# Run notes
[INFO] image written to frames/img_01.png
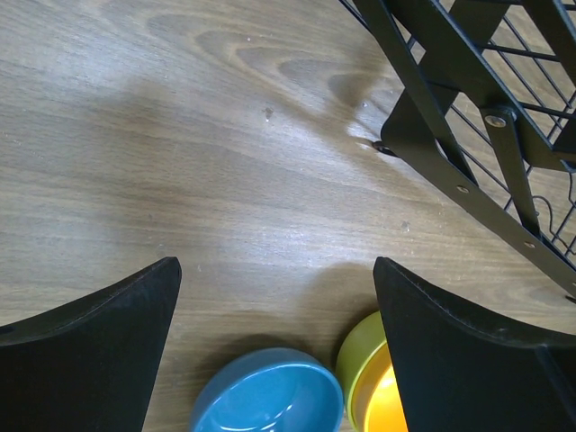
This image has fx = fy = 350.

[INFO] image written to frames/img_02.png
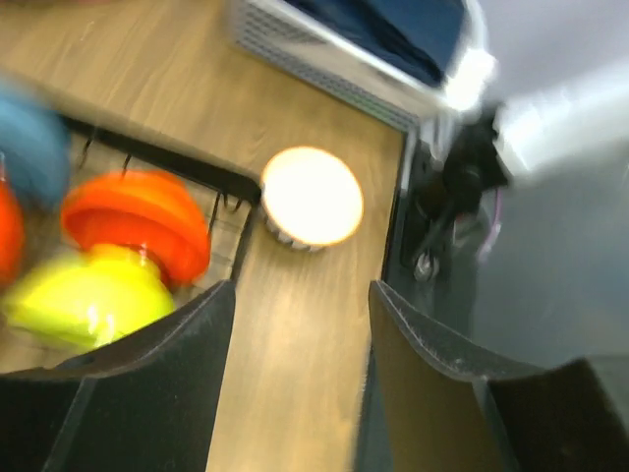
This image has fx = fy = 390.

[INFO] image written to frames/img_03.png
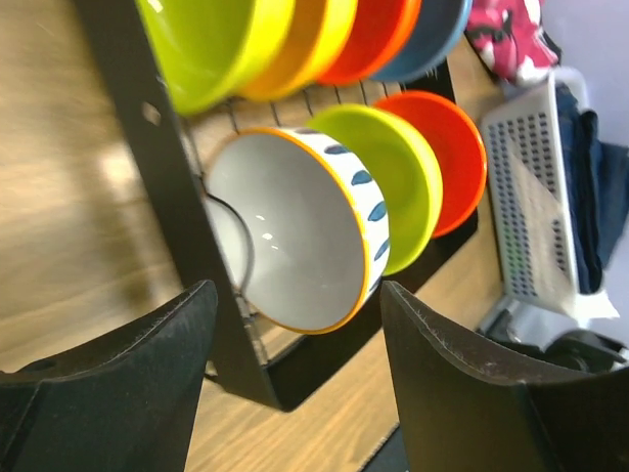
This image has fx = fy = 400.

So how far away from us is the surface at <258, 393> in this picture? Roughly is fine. 20 centimeters
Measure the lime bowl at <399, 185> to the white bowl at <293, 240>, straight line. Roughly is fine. 7 centimeters
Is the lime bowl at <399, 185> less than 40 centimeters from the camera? yes
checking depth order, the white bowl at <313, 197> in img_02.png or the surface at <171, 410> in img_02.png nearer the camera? the surface at <171, 410> in img_02.png
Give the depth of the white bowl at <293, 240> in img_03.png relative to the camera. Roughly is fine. 22 centimeters
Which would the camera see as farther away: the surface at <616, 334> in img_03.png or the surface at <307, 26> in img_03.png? the surface at <616, 334> in img_03.png
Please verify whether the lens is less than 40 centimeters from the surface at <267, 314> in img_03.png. yes
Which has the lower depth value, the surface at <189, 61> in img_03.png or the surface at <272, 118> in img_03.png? the surface at <189, 61> in img_03.png
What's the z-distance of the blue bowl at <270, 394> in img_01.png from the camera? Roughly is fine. 29 centimeters
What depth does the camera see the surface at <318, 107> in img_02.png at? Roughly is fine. 51 centimeters
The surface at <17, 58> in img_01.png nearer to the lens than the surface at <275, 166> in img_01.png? yes
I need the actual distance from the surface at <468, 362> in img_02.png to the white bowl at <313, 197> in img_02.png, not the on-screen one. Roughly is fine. 34 centimeters
